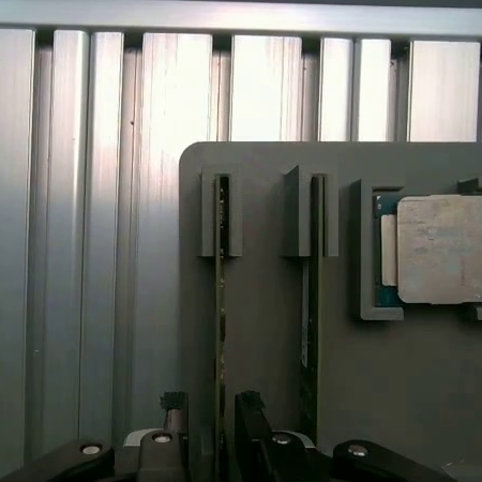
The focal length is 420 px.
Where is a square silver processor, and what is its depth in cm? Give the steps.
Pixel: (448, 245)
Opposite edges: (442, 195), (442, 303)
Size in pixels = 303 - 195 = 108 px
Physical size ~ 4.3 cm
Depth = focal length * physical size / size in pixels = 420 * 4.3 / 108 = 16.7 cm
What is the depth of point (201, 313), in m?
0.183
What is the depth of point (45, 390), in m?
0.189
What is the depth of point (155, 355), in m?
0.187
